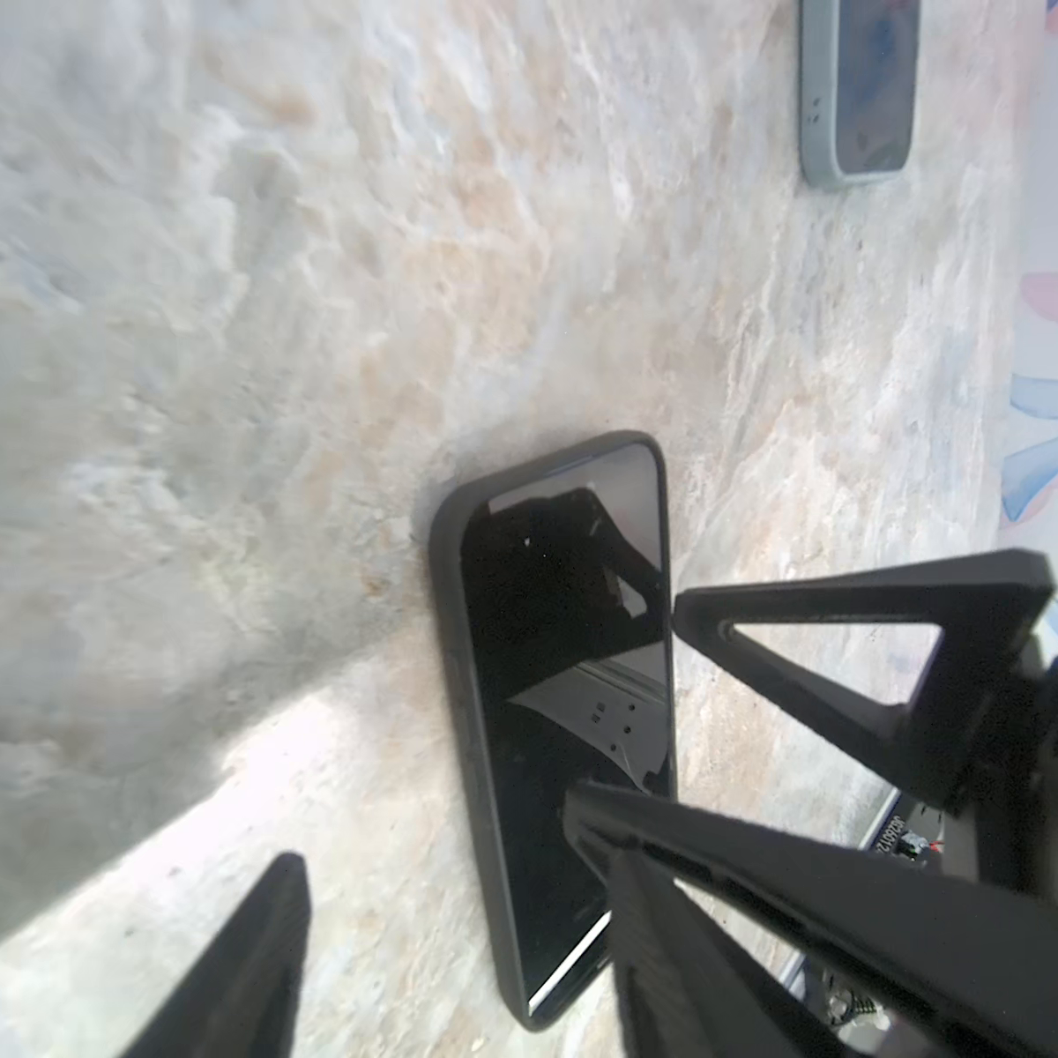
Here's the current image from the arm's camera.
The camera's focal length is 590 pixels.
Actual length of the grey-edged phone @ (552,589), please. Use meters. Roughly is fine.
Around 0.15 m long.
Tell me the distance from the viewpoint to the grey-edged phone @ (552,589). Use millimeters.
Roughly 144 mm from the viewpoint.
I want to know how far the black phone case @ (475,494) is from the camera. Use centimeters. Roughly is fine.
13 cm.
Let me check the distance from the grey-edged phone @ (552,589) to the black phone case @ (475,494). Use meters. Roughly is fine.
Somewhere around 0.03 m.
